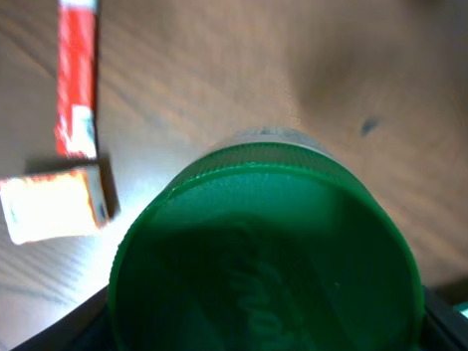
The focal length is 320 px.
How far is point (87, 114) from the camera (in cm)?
27.0
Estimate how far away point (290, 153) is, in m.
0.07
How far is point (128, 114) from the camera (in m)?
0.28
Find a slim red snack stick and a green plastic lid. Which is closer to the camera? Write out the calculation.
Slim red snack stick: at (73, 119), depth ≈ 26.8 cm
Green plastic lid: at (265, 267), depth ≈ 6.6 cm
Compare the depths: 6.6 < 26.8
Closer: green plastic lid
